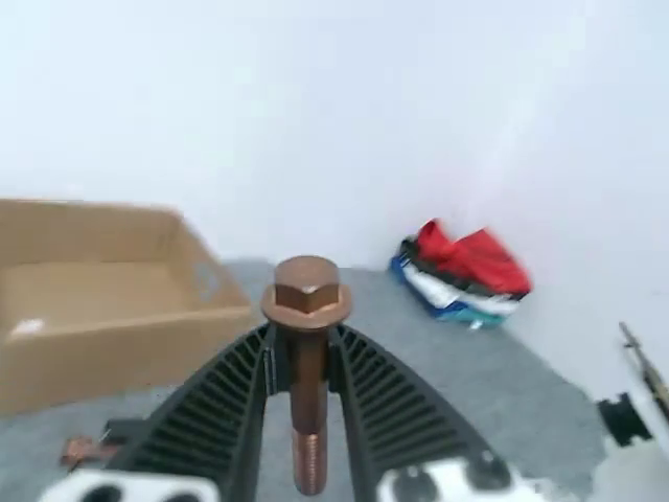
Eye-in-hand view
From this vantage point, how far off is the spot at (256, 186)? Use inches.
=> The spot at (256, 186) sits about 22.2 inches away.
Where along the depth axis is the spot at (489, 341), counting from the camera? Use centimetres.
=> 67.8 centimetres or so.
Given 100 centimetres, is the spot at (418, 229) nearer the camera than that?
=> Yes.
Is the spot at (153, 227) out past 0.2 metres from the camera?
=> Yes.
